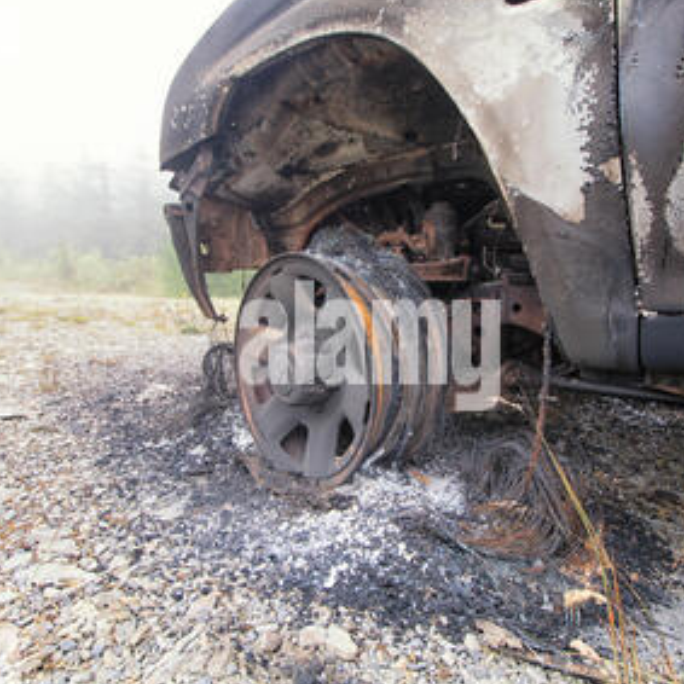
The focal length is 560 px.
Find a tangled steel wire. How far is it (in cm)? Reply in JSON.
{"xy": [520, 501], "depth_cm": 94.0}
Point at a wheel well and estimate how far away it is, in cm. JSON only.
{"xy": [368, 167], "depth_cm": 116.1}
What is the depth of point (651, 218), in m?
0.671
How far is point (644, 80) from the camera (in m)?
0.643
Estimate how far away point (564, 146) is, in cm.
69.8
